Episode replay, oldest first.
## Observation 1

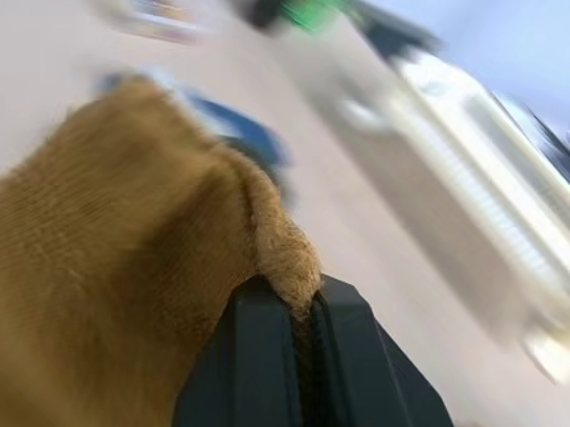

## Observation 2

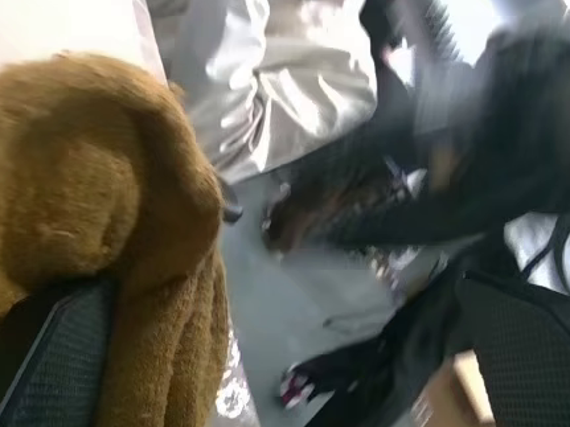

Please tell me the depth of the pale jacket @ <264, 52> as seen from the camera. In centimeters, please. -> 73.6
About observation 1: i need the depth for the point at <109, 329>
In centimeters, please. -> 9.9
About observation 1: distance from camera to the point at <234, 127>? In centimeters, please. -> 45.5
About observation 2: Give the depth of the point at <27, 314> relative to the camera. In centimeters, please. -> 7.0
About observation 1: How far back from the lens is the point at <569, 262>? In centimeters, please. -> 50.4
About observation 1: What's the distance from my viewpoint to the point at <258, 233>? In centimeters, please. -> 8.9
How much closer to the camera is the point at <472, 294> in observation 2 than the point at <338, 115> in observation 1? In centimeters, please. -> 55.1
